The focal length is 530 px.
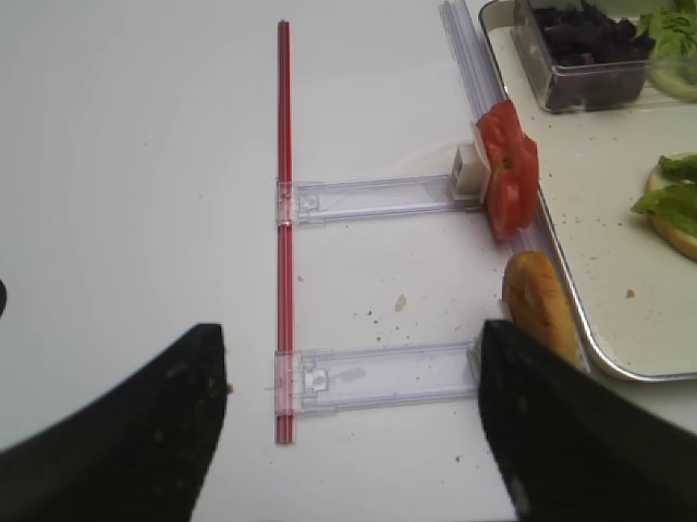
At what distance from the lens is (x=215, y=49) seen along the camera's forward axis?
1.690ft

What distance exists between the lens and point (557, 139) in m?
0.43

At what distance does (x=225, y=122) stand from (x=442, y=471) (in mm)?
321

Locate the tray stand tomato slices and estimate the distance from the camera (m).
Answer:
(511, 168), 0.350 m

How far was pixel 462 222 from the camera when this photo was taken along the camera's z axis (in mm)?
394

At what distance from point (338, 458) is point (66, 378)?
178 mm

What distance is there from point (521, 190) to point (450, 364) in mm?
119

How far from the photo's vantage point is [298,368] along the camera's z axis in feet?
1.11

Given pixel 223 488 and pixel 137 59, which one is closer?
pixel 223 488

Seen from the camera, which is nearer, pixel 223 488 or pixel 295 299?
pixel 223 488

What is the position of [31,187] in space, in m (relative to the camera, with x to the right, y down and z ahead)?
(-0.252, -0.038, 0.426)

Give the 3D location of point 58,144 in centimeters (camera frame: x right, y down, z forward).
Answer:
(-24.4, -7.7, 45.2)

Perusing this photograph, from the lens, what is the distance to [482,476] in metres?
0.30

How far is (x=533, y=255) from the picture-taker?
11.23 inches

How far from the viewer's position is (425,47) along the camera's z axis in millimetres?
507

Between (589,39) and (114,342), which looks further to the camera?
(589,39)

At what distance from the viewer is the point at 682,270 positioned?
1.193 feet

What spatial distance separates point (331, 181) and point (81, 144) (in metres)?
0.21
